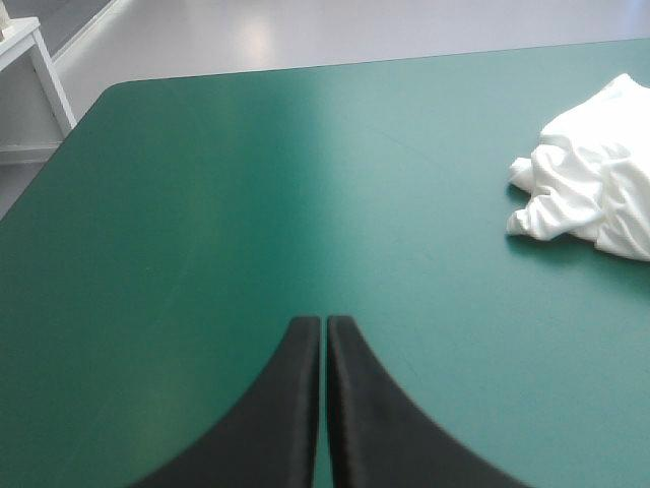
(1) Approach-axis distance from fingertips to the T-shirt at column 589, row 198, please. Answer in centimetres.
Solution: Roughly 25.7 centimetres ahead of the tips.
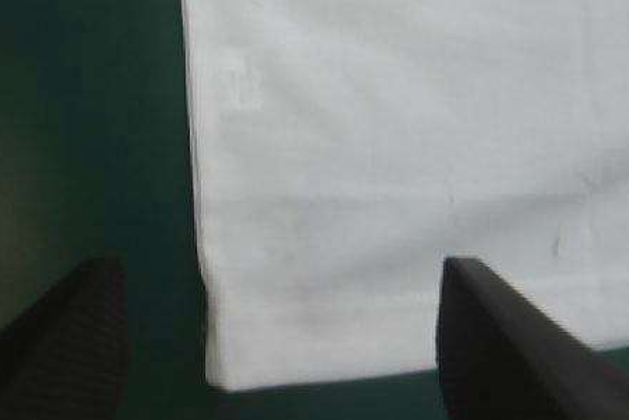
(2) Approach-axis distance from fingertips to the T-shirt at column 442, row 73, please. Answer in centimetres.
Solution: Roughly 11.3 centimetres ahead of the tips.
